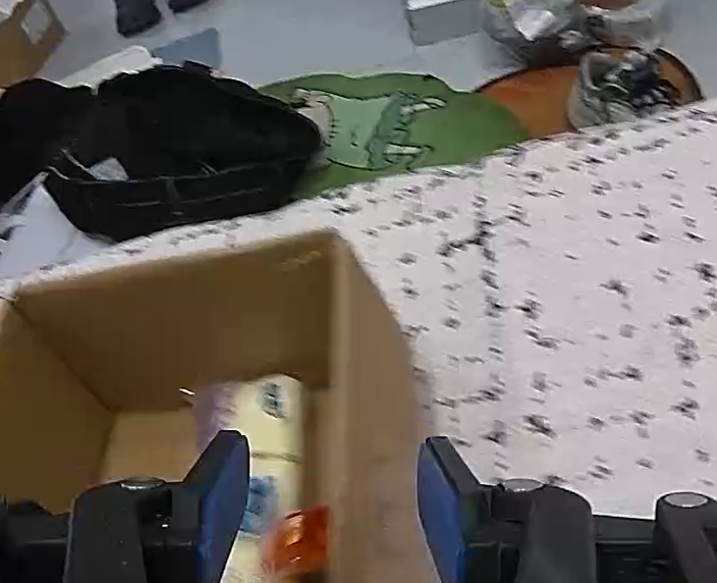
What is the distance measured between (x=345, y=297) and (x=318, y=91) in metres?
1.134

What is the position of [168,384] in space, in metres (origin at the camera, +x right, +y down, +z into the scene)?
(-0.088, 0.043, 0.344)

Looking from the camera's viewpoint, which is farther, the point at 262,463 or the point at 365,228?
the point at 365,228

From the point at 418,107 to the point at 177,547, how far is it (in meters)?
1.176

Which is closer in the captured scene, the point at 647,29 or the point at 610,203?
the point at 610,203

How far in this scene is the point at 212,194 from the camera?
1.009m

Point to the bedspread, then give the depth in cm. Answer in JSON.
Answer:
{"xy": [667, 228], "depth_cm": 33.8}

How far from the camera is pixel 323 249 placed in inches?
10.98

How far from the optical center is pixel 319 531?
0.250 meters

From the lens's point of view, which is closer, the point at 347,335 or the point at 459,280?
the point at 347,335

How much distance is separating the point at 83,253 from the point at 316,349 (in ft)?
2.580

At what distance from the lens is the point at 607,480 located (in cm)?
27.8

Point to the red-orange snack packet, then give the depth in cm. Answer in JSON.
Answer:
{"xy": [295, 539], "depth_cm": 25.0}

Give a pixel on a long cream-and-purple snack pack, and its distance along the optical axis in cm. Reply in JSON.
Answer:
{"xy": [260, 412], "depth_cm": 31.3}

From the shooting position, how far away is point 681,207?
0.343 meters

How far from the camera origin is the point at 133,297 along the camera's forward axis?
0.999ft

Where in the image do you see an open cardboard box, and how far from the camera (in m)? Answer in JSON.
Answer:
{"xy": [372, 351], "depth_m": 0.266}

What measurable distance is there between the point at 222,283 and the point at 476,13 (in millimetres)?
1127

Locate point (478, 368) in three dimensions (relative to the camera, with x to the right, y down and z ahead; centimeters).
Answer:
(5.2, 3.4, 33.0)

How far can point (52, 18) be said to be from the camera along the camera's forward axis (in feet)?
5.932

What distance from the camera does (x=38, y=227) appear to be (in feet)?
3.435
